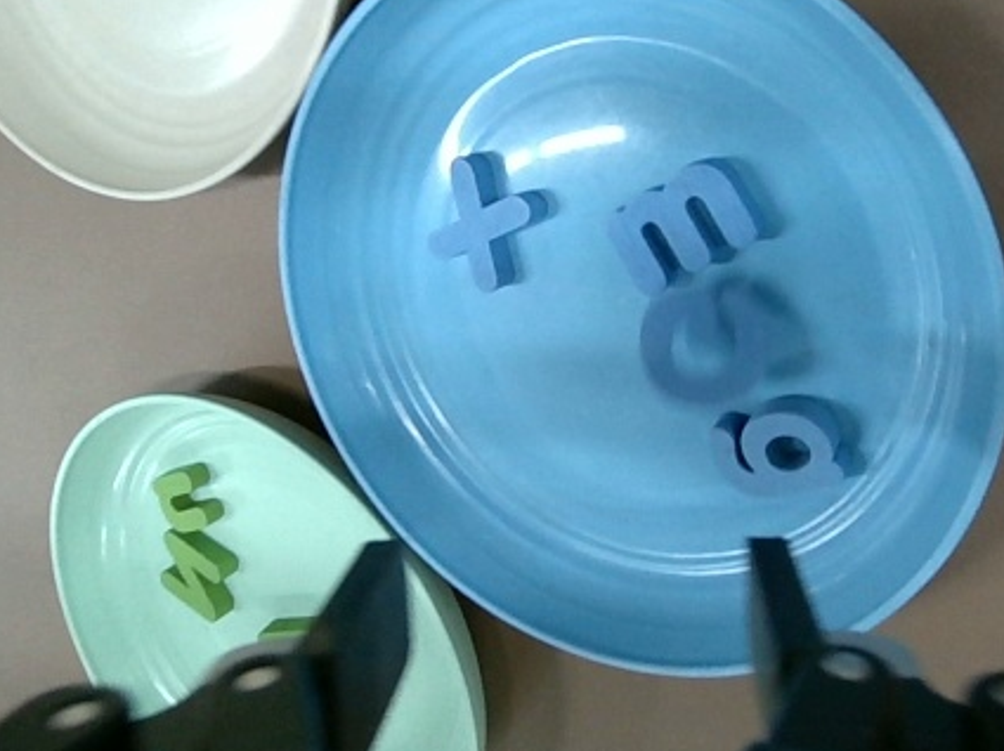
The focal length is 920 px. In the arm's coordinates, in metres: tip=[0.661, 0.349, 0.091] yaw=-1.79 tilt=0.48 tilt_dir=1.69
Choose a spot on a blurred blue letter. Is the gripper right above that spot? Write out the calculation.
Blurred blue letter: pixel (707, 343)
Spot straight below the gripper: (728, 400)
Gap right in the image ≈ -0.005 m
Gap up in the image ≈ 0.014 m
Image right, in the arm's axes = (cos(yaw), sin(yaw)) = (cos(-1.79), sin(-1.79)) = (-0.217, -0.976)
Image up, in the arm's axes = (-sin(yaw), cos(yaw)) = (0.976, -0.217)
Move = gap right × image right + gap up × image up = -0.005 × (-0.217, -0.976) + 0.014 × (0.976, -0.217) = (0.015, 0.002) m
New position = tip + move = (0.661, 0.349) + (0.015, 0.002) = (0.676, 0.351) m
Length of the move = √(0.015² + 0.002²) = 0.015 m
Lined up (within 0.02 m)? 0.015 < 0.02, so yes
